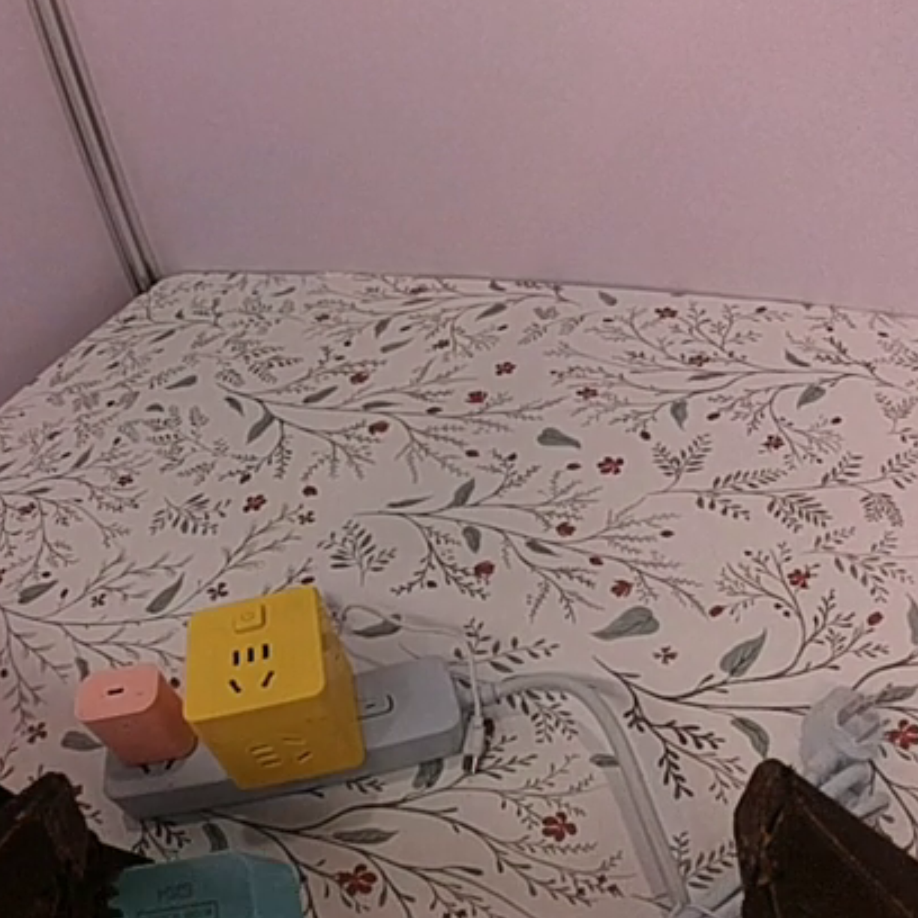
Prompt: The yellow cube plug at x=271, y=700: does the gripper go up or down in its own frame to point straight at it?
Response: Move the gripper down.

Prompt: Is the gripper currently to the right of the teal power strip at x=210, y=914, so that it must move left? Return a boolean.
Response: True

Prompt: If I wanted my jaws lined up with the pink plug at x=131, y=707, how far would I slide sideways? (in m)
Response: Close to 0.117 metres to the left.

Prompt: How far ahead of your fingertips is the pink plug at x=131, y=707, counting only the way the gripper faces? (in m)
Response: I'd say 0.163 metres.

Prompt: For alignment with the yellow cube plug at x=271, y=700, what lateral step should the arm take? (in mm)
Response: That's 49 millimetres to the left.

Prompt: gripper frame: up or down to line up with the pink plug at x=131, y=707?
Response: Move down.

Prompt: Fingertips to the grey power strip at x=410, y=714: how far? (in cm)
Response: It's 24.3 centimetres.

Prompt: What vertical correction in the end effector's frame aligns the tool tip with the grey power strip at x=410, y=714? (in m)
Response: It's 0.164 metres down.

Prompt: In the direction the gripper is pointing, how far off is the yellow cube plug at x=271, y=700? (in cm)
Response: 14.4 centimetres along the approach axis.

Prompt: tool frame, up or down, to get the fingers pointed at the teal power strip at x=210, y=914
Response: It's down in the gripper's frame.

